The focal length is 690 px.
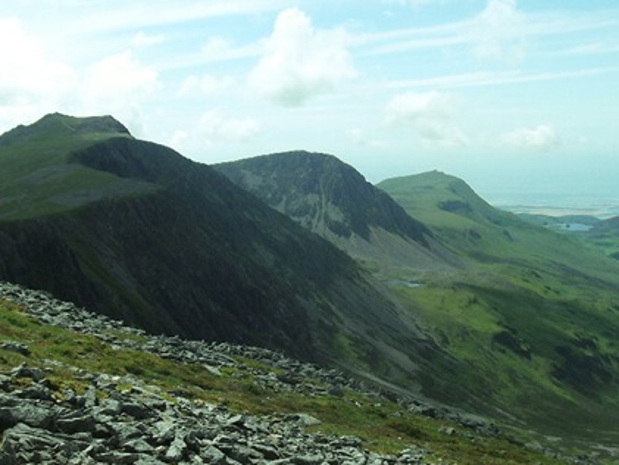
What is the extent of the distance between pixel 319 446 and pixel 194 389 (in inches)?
511

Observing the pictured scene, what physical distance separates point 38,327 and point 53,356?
32.6ft

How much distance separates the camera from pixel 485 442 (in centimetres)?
7246

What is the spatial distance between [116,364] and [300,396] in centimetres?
2072

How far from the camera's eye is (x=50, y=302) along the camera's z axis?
6744 cm

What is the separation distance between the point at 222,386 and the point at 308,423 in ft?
35.6

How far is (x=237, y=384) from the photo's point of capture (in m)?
55.9

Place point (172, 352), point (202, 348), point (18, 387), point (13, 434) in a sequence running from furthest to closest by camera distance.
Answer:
point (202, 348) → point (172, 352) → point (18, 387) → point (13, 434)

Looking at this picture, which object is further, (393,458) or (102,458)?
(393,458)

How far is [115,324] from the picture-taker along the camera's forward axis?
71.0 metres

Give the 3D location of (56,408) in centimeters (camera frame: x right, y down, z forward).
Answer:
(-934, 651, 2521)

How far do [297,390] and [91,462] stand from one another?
42907mm

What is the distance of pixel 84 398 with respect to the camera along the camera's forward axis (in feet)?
92.2

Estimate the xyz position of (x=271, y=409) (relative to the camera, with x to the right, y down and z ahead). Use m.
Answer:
(-2.62, 12.19, 46.72)

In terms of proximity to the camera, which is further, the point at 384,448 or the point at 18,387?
the point at 384,448

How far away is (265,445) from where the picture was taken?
30.3 metres

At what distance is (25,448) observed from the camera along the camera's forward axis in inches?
818

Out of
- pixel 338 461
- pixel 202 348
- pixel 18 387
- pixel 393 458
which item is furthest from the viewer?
pixel 202 348

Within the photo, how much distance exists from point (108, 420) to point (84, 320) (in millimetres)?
40863

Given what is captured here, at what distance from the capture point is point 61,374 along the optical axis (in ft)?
107

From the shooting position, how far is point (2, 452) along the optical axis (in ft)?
63.9

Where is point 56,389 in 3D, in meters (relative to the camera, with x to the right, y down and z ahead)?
(-10.62, 6.60, 28.72)
